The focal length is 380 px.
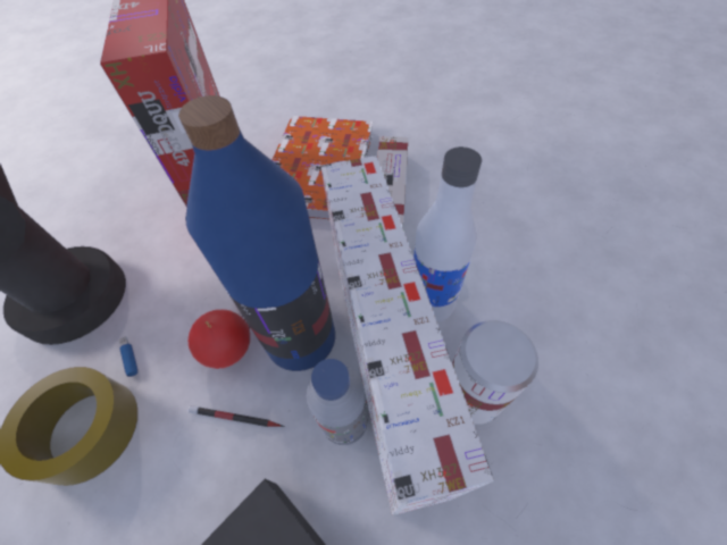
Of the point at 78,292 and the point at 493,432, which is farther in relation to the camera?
the point at 78,292

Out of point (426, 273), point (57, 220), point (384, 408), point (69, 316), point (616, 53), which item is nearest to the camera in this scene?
point (384, 408)

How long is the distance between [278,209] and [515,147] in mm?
539

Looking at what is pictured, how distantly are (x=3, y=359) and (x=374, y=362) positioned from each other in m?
0.504

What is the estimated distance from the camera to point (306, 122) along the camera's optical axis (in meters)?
0.690

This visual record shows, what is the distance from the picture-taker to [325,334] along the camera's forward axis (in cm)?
42.2

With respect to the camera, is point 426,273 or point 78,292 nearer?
point 426,273

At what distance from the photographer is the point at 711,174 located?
1.988 feet

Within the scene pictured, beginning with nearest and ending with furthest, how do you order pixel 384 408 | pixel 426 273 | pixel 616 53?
pixel 384 408
pixel 426 273
pixel 616 53

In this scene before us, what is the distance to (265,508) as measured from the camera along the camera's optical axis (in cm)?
33.4

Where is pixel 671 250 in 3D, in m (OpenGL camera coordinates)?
(0.424, 0.030, -0.528)

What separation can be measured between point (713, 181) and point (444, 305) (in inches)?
19.99

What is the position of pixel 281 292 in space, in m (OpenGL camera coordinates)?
(-0.067, -0.016, -0.311)

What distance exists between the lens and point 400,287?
29.3cm

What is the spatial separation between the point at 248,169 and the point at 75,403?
0.392 m

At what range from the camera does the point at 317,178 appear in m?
0.606

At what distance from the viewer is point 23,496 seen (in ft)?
1.284

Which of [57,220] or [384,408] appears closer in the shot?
[384,408]

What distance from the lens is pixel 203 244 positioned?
0.865 ft

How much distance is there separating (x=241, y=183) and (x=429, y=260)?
0.672 ft

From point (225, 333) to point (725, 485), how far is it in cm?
52.3

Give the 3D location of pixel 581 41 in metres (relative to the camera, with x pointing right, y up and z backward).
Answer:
(0.479, 0.509, -0.847)

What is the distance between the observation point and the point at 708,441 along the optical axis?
1.296ft
